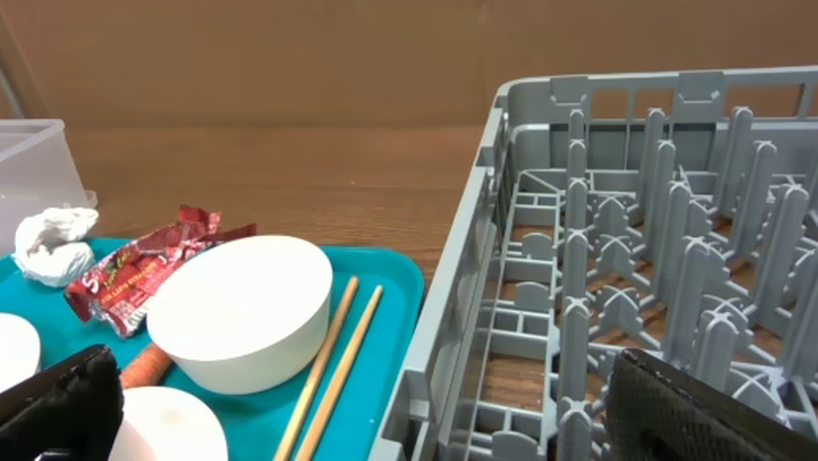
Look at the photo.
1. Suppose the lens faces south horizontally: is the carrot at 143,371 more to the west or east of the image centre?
East
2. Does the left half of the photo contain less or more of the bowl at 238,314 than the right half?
More
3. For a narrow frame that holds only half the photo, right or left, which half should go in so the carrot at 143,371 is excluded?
Right
